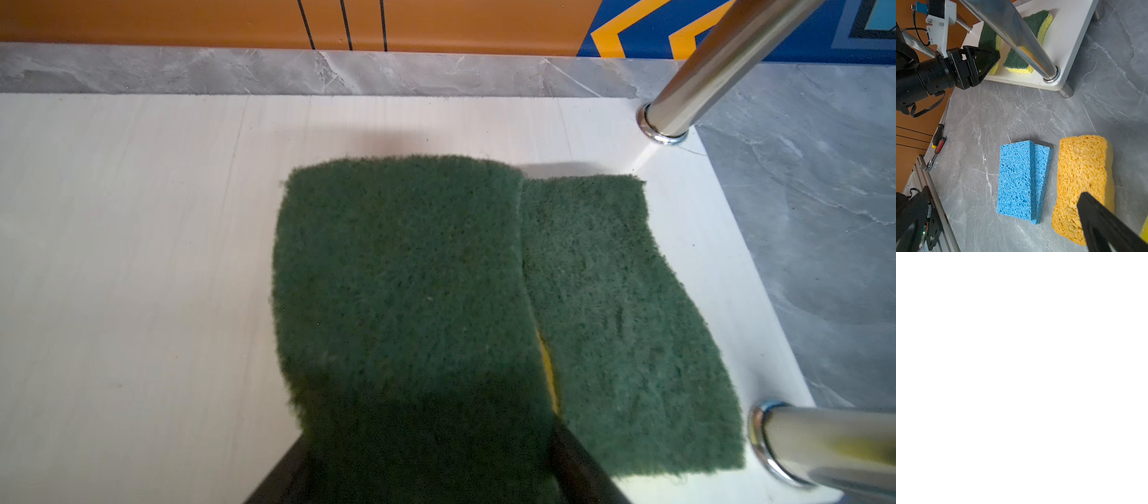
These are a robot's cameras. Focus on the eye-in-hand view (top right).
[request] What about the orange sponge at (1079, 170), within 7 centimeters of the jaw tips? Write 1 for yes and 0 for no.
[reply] 0
